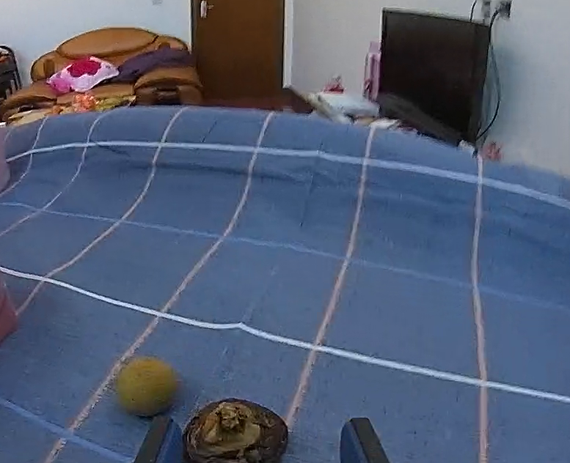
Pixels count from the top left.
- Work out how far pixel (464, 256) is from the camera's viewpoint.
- approx. 30.4 centimetres
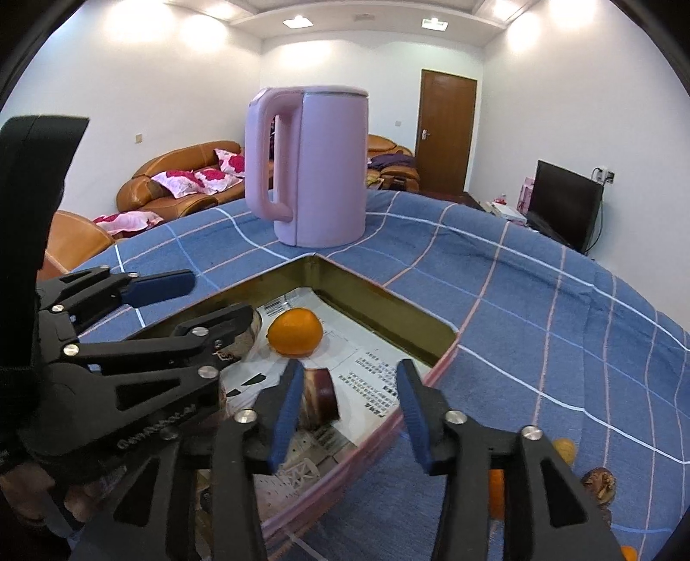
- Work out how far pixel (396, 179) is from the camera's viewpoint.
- approx. 288.8 centimetres
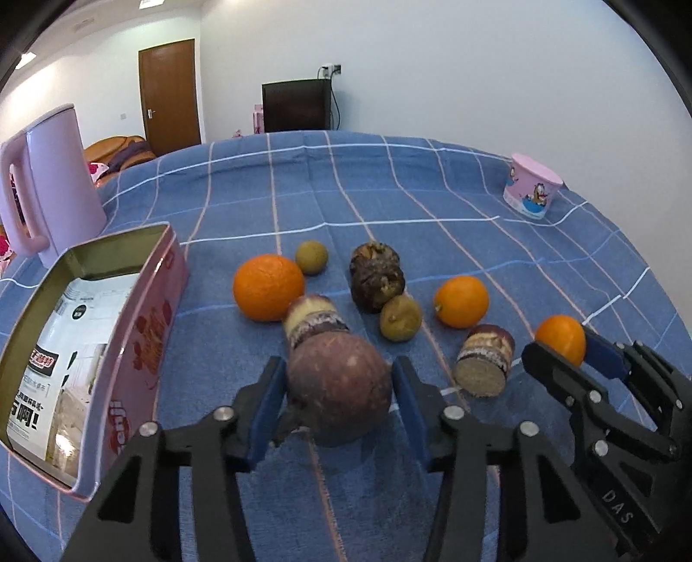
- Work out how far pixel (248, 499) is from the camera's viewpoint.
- approx. 9.0 centimetres
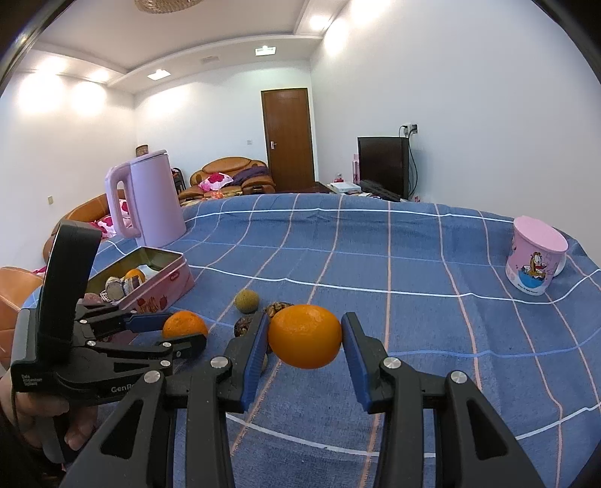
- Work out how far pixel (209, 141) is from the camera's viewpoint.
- approx. 364.4 centimetres
